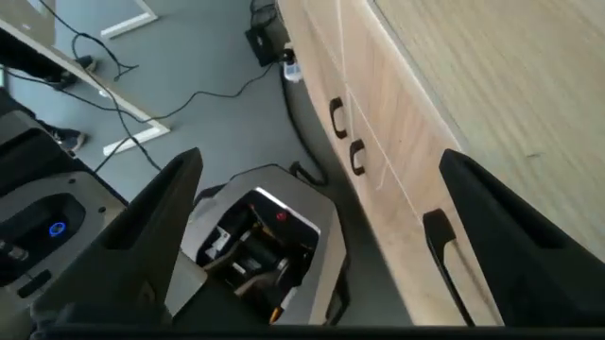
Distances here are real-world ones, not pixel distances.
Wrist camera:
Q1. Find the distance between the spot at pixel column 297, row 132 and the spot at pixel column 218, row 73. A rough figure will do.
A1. approx 0.4m

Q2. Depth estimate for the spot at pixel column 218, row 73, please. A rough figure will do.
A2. Estimated at 1.3m.

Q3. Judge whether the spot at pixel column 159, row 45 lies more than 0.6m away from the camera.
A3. yep

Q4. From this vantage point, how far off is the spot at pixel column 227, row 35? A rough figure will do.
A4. 1.3m or so.

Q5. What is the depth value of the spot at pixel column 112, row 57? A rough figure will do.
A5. Somewhere near 1.4m.

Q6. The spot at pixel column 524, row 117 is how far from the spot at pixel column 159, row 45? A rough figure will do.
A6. They're about 1.5m apart.

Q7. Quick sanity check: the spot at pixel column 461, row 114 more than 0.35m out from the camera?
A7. nope

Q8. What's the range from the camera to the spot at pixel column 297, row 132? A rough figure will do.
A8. 1.2m from the camera.

